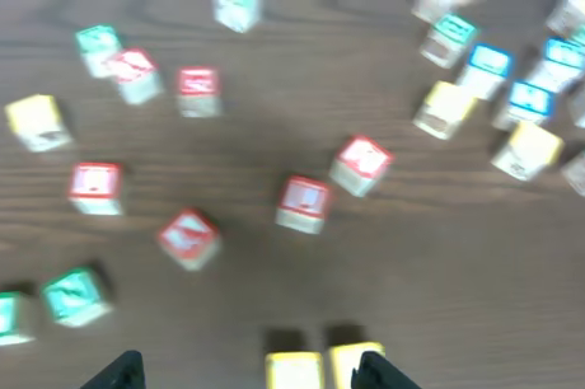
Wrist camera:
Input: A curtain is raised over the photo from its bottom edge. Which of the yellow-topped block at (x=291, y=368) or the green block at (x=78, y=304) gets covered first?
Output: the yellow-topped block
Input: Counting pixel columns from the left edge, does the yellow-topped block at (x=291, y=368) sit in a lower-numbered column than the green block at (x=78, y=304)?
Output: no
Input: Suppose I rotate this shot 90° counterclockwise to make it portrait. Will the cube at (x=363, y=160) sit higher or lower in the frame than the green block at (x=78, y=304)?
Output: higher
